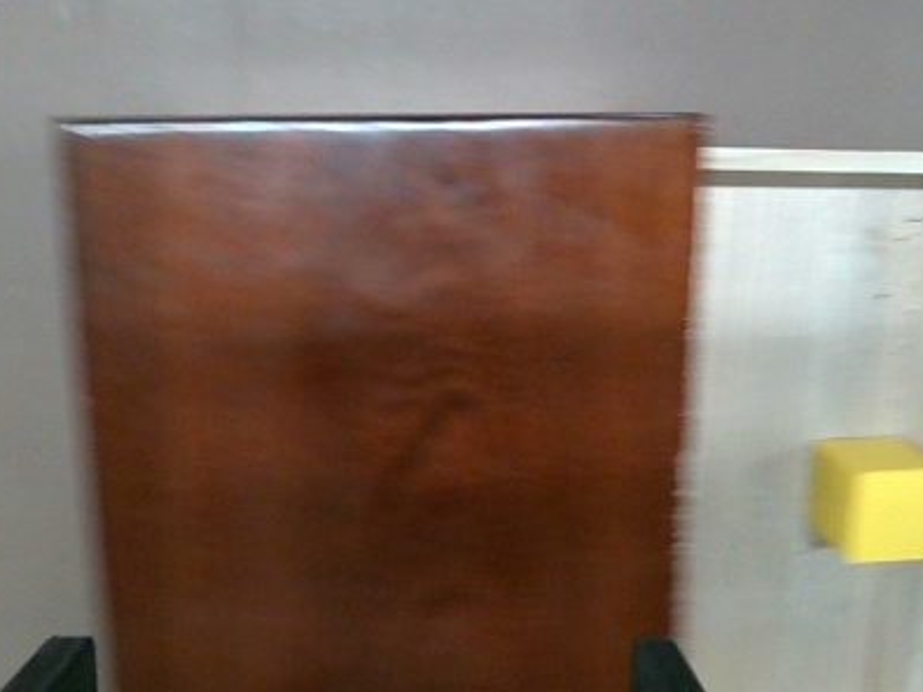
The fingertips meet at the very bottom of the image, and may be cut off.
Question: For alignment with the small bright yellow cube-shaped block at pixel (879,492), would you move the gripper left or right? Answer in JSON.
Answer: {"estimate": "right"}

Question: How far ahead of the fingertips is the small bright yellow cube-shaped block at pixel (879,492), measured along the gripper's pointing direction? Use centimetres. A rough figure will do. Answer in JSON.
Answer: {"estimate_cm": 27}

